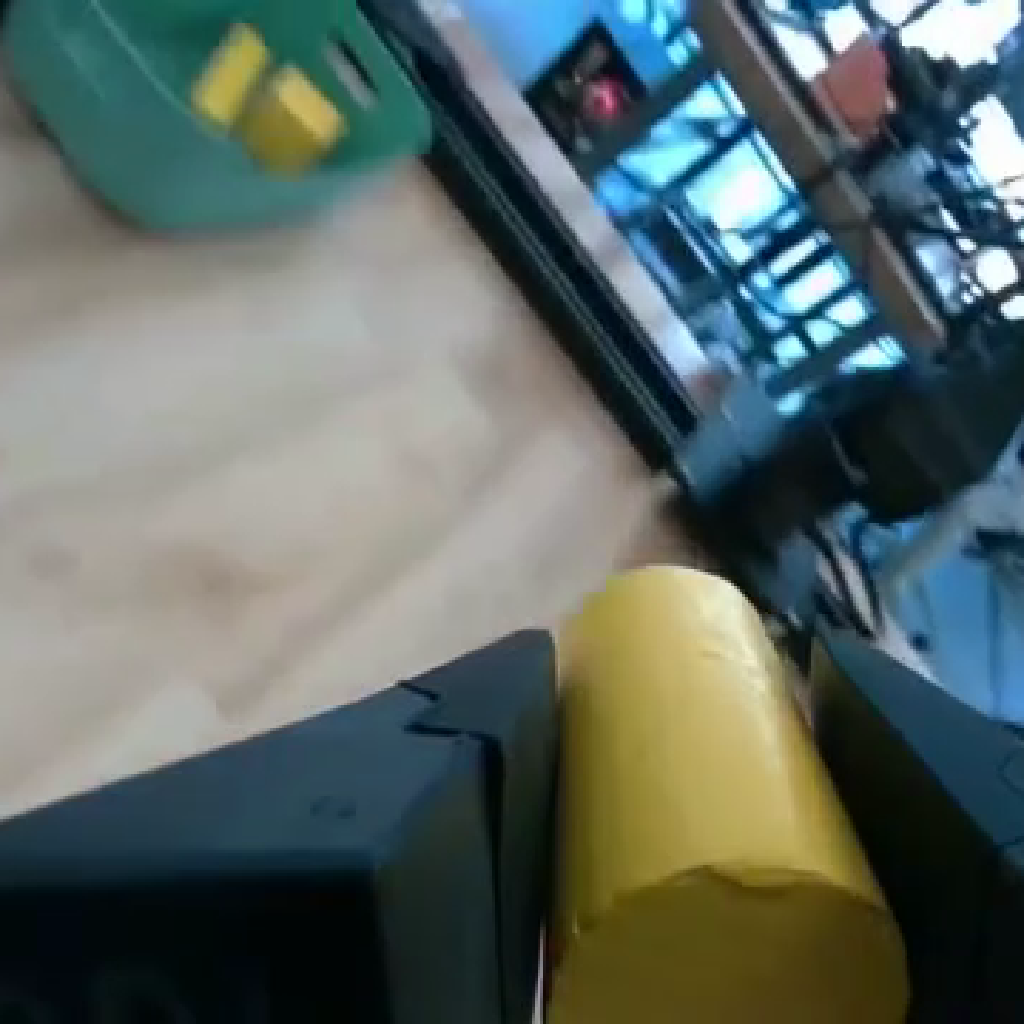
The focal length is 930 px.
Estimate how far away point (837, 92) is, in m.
1.848
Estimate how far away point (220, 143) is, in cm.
31.0
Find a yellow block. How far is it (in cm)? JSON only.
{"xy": [726, 925], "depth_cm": 7.0}
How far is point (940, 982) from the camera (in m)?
0.065
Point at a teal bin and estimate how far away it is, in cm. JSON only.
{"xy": [106, 55], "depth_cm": 29.4}
